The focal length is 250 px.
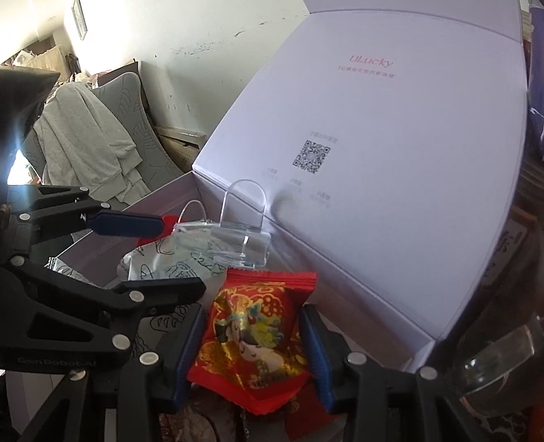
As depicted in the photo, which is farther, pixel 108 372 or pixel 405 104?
pixel 405 104

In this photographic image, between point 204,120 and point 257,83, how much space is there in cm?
52.4

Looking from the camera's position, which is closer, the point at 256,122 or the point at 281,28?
the point at 256,122

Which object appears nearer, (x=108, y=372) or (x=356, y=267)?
(x=108, y=372)

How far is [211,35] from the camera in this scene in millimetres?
442

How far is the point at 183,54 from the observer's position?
54.2 centimetres

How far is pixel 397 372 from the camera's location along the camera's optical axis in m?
0.069

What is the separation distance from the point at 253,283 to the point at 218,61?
0.544 m

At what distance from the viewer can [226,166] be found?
0.188 m

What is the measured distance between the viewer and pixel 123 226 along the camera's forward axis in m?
0.155

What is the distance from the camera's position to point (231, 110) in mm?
210

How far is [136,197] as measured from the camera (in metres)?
0.700

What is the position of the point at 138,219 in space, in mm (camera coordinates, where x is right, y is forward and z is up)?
(-94, 161, 2)

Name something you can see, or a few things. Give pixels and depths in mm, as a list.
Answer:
- grey leaf-patterned chair (122,95): 640 mm

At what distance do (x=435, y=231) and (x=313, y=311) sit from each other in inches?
2.61

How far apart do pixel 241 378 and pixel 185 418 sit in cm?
3.0

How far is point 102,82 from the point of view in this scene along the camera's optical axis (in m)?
0.661

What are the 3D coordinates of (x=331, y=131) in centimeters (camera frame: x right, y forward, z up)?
(3.6, 14.3, 5.4)
